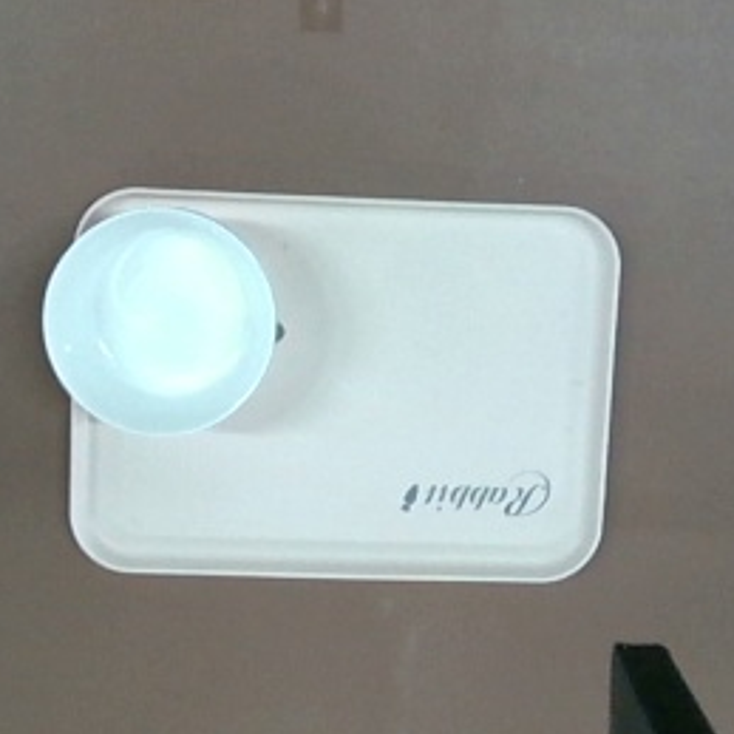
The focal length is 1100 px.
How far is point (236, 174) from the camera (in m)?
0.61
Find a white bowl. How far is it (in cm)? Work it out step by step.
Position in the image: (160, 304)
Edge pixels: (43, 320), (276, 320)
Size in the image = 276 - 43 = 233 px
True size: about 12.0 cm
Distance from the camera = focal length * true size / size in the image = 1100 * 12.0 / 233 = 56.7 cm
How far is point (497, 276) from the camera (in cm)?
62.5
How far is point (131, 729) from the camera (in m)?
0.64
